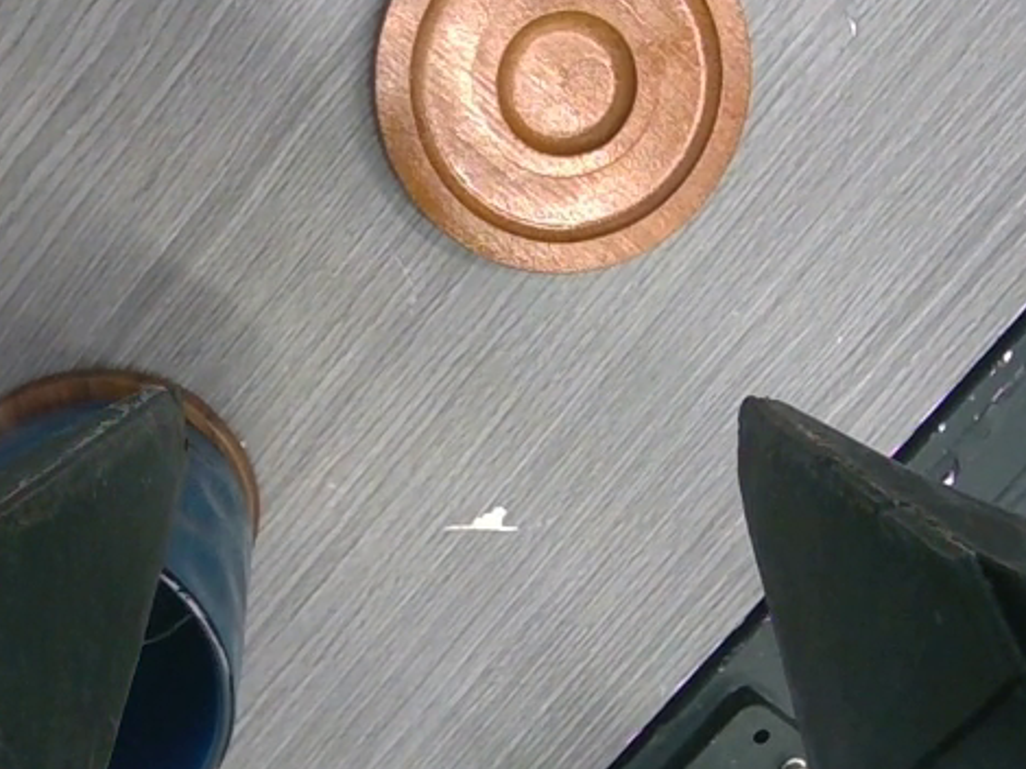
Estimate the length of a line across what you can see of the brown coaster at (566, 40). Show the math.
Real span ≈ 10.8 cm
Edges: (376, 75), (749, 75)
Span in the image = 749 - 376 = 373 px
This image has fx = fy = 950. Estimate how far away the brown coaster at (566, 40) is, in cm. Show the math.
Depth = focal length · real span / span in the image = 950 · 10.8 / 373 = 27.5 cm
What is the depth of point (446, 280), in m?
0.286
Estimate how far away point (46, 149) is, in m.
0.258
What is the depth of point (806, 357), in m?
0.313
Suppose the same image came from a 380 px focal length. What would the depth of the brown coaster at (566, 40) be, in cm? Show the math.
Depth = focal length · real span / span in the image = 380 · 10.8 / 373 = 11.0 cm
